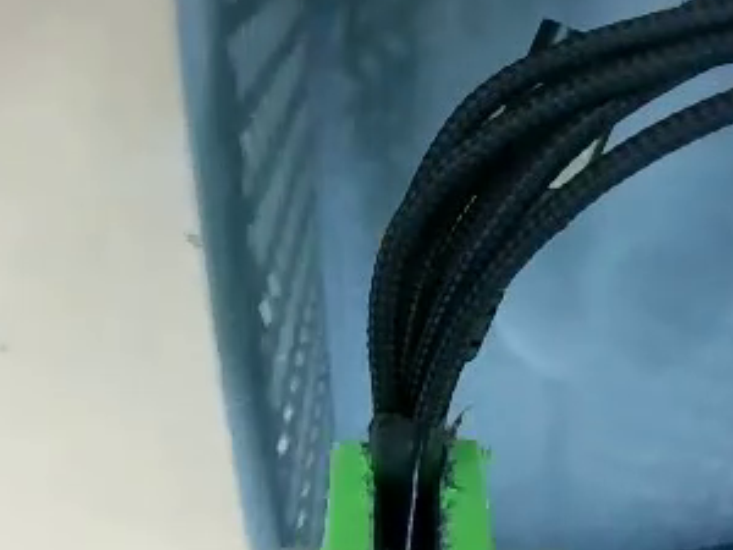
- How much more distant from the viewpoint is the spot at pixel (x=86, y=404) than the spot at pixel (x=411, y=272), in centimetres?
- roughly 19.3cm
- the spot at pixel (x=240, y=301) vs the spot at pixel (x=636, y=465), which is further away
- the spot at pixel (x=636, y=465)
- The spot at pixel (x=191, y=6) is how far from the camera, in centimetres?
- roughly 13.6cm
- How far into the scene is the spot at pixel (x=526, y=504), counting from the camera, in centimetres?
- roughly 34.1cm
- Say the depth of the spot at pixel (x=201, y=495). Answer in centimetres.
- roughly 34.2cm
